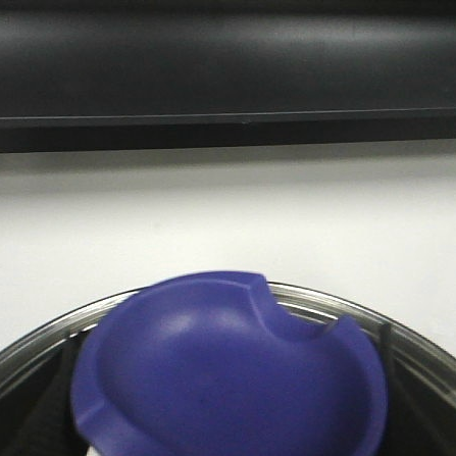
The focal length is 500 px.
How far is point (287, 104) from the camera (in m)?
0.342
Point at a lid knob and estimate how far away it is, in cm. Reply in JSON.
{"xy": [225, 393], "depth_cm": 10.3}
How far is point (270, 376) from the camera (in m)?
0.106
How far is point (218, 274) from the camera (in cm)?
12.2
